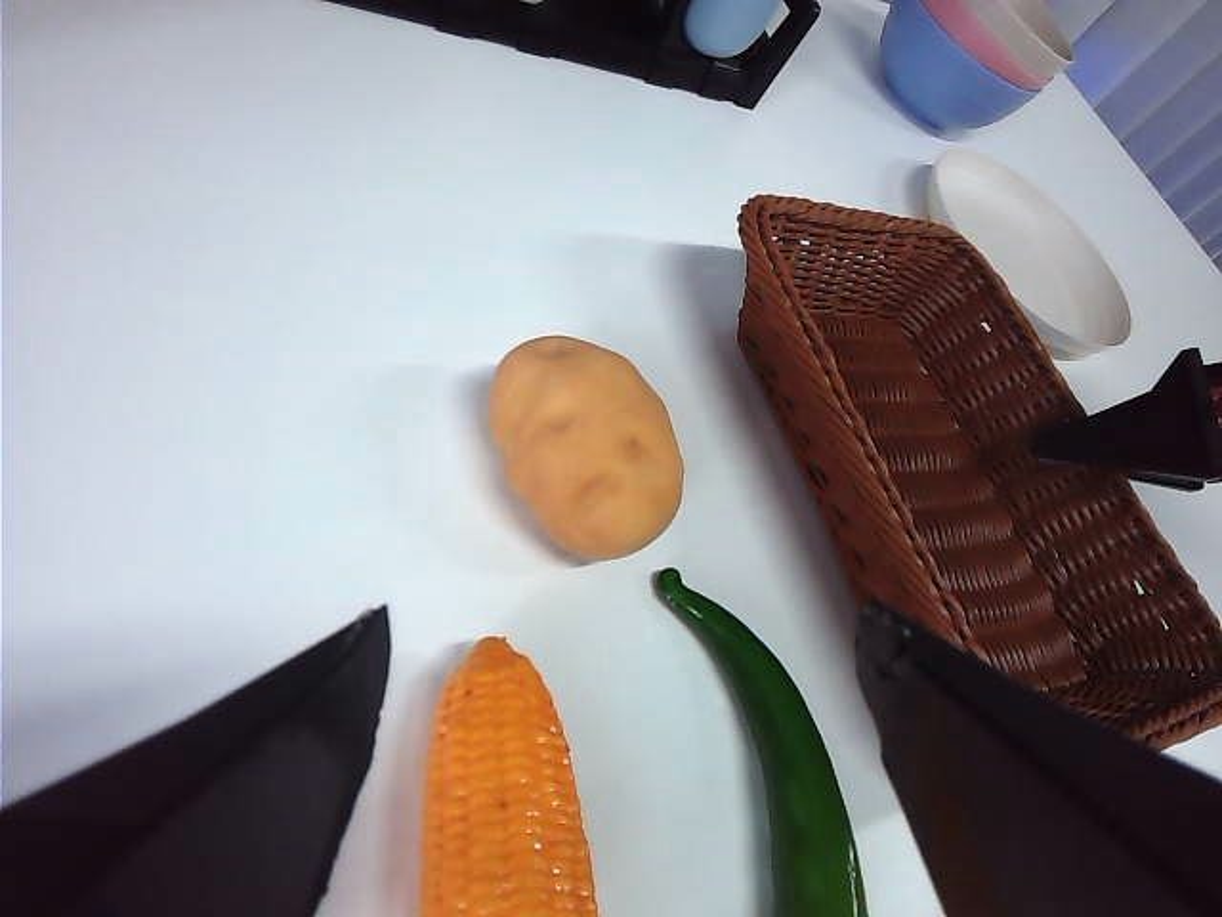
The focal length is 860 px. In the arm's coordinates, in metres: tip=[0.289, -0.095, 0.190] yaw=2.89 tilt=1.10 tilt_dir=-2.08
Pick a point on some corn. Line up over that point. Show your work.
Corn: at (506, 851)
Where the gripper would land: (361, 886)
Gap right in the image: about 0.027 m
Gap up in the image: about 0.002 m
Image right, in the arm's axes = (cos(yaw), sin(yaw)) = (cos(2.89), sin(2.89)) = (-0.969, 0.249)
Image up, in the arm's axes = (-sin(yaw), cos(yaw)) = (-0.249, -0.969)
Move = gap right * image right + gap up * image up = 0.027 * (-0.969, 0.249) + 0.002 * (-0.249, -0.969) = (-0.027, 0.005) m
New position = tip + move = (0.289, -0.095) + (-0.027, 0.005) = (0.262, -0.090) m
Distance to move = sqrt((-0.027)^2 + 0.005^2) = 0.027 m
Lined up before the move (within 0.02 m)? 0.027 >= 0.02, so no
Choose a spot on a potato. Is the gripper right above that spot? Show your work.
Potato: at (583, 434)
Where the gripper would land: (361, 886)
Gap right in the image: about 0.036 m
Gap up in the image: about 0.134 m
Image right, in the arm's axes = (cos(yaw), sin(yaw)) = (cos(2.89), sin(2.89)) = (-0.969, 0.249)
Image up, in the arm's axes = (-sin(yaw), cos(yaw)) = (-0.249, -0.969)
Move = gap right * image right + gap up * image up = 0.036 * (-0.969, 0.249) + 0.134 * (-0.249, -0.969) = (-0.068, -0.121) m
New position = tip + move = (0.289, -0.095) + (-0.068, -0.121) = (0.221, -0.216) m
Distance to move = sqrt((-0.068)^2 + (-0.121)^2) = 0.139 m
Lined up (within 0.02 m)? 0.139 >= 0.02, so no
